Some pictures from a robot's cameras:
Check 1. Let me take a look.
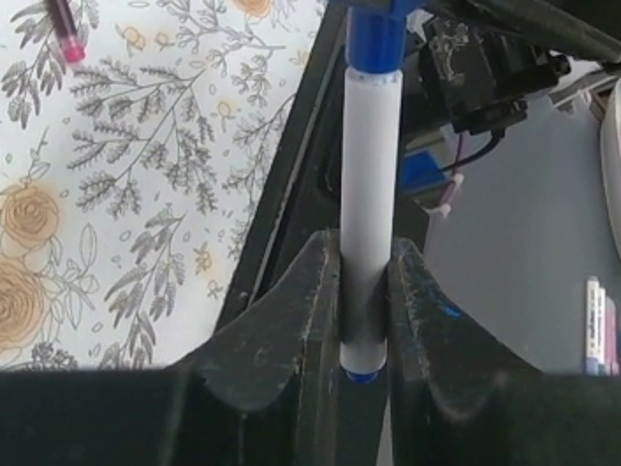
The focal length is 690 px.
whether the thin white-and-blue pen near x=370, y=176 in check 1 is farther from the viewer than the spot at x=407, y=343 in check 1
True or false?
True
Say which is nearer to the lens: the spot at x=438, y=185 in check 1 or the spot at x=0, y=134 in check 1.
The spot at x=0, y=134 in check 1
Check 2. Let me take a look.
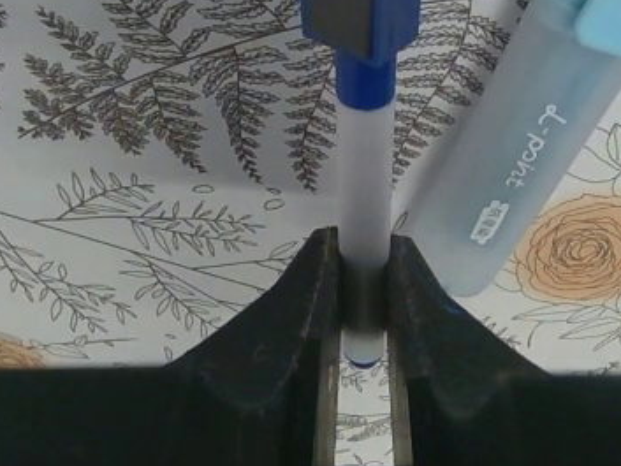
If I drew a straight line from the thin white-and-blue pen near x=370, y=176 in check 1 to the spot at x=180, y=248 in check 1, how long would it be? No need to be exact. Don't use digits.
Twenty-eight centimetres
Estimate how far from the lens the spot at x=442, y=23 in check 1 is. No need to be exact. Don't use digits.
Forty-three centimetres
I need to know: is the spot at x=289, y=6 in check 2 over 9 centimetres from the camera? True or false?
True
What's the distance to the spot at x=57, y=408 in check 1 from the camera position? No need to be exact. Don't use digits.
Three centimetres
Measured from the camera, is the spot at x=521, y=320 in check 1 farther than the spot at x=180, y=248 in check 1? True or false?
True
